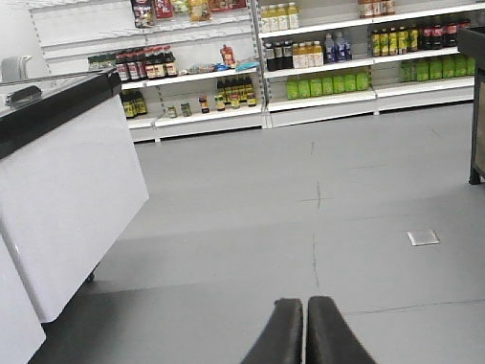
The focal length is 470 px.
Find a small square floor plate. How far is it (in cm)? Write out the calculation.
Pixel: (419, 237)
Opposite edges: (409, 238), (438, 236)
Size in pixels = sqrt((438 - 409)^2 + (238 - 236)^2) = 29 px
Actual size ≈ 11.9 cm
Distance from the camera = focal length * actual size / size in pixels = 470 * 11.9 / 29 = 192.9 cm
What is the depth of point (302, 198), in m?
2.557
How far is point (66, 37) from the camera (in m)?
4.065
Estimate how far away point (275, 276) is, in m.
1.895
